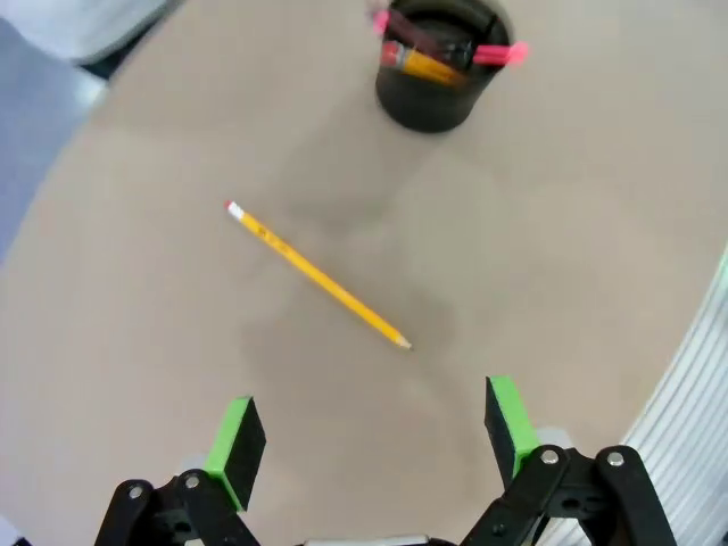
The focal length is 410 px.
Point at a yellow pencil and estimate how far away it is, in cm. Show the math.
Pixel: (262, 232)
Endpoints: (226, 204), (410, 348)
Apparent size = √((410 - 226)² + (348 - 204)²) = 234 px
Real size ≈ 18.5 cm
Distance from the camera = focal length × real size / apparent size = 410 × 18.5 / 234 = 32.4 cm
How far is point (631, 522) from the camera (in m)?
0.065
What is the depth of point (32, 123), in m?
1.208
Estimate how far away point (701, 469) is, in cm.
42.2
